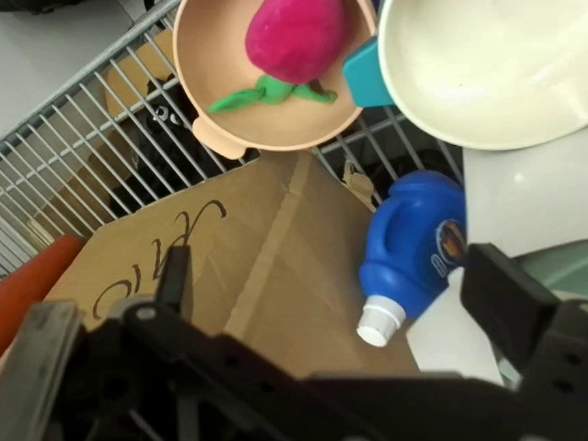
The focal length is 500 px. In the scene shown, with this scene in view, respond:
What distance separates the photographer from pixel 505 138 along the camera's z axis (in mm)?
274

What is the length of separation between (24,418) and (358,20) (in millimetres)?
261

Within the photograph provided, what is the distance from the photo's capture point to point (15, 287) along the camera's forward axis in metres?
0.448

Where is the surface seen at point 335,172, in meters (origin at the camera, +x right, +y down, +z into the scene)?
(0.032, -0.038, 0.398)

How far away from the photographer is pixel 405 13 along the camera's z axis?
245 mm

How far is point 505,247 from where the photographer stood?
24.1 centimetres

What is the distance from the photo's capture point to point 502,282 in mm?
140

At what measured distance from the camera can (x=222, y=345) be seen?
9.6cm

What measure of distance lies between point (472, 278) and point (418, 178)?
20.0 centimetres

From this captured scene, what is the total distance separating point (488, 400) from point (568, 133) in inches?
8.92

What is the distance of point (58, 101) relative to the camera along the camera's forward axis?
418 millimetres

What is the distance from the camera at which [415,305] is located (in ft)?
1.045

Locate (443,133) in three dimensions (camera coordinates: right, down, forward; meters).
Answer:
(0.076, -0.045, 0.266)

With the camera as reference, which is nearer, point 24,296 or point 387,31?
point 387,31

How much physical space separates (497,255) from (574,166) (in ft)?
0.447

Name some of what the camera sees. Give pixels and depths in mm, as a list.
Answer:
- peach bowl [214, 54]: 299 mm

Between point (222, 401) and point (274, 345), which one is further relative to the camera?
point (274, 345)

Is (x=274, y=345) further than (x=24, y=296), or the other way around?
(x=24, y=296)
